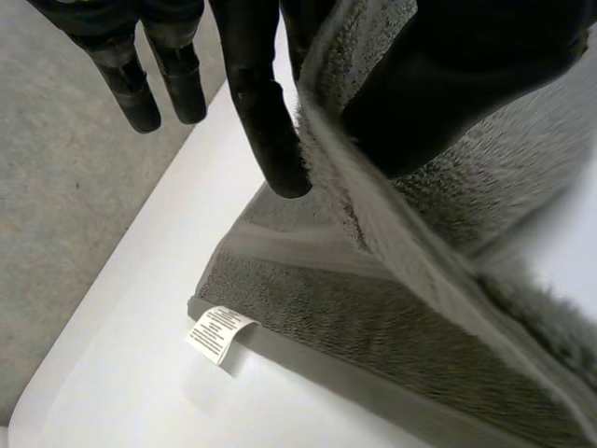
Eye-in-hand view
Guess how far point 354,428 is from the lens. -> 188 millimetres
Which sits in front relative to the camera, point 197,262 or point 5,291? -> Point 197,262
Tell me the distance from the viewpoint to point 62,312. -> 577 millimetres
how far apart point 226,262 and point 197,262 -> 57 millimetres
